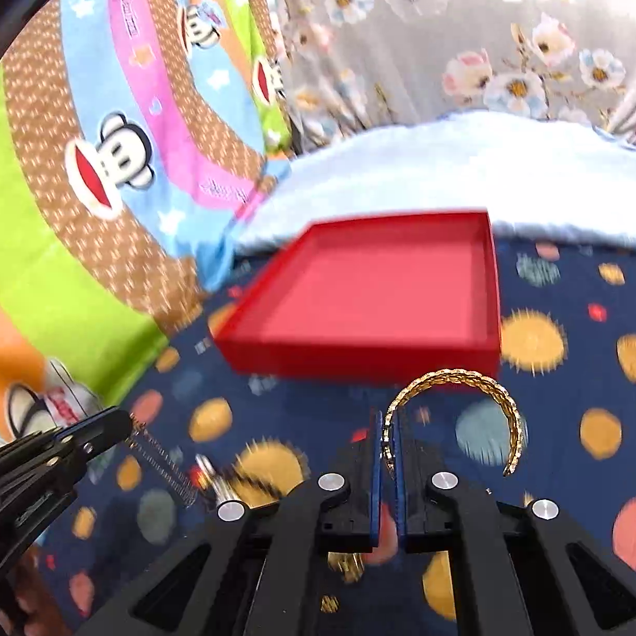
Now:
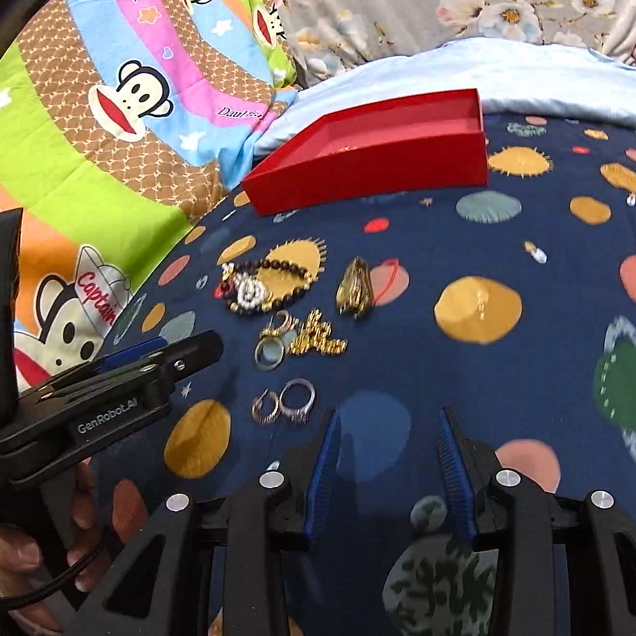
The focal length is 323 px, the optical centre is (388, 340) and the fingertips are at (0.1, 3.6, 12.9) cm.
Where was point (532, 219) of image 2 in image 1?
[537, 460]
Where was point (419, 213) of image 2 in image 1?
[414, 434]
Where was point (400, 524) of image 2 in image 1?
out of view
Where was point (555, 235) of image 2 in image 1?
[560, 484]
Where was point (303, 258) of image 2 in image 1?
[283, 476]
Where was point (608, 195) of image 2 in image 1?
[621, 402]
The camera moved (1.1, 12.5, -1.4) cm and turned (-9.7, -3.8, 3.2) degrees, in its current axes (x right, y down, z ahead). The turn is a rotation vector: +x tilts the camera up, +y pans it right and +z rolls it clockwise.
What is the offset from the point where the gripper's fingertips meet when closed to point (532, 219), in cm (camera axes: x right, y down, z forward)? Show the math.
Same point in image 1: (537, 460)
Lens distortion: too large to triangulate
Estimated depth ≈ 20.2 cm
Right of the camera ≈ 10.3 cm
Down from the camera ≈ -8.6 cm
Offset = (right, down, depth) − fingertips = (10.3, -8.6, 20.2) − (0.1, 3.6, 12.9) = (10.2, -12.2, 7.3) cm
Between the fingers? no
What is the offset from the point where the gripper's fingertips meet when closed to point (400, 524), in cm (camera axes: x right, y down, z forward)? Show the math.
Same point in image 1: out of view, so can't triangulate
Estimated depth ≈ 11.3 cm
Right of the camera ≈ 0.5 cm
Down from the camera ≈ 7.3 cm
Offset = (right, down, depth) − fingertips = (0.5, 7.3, 11.3) − (0.1, 3.6, 12.9) = (0.4, 3.7, -1.6) cm
Between the fingers? no
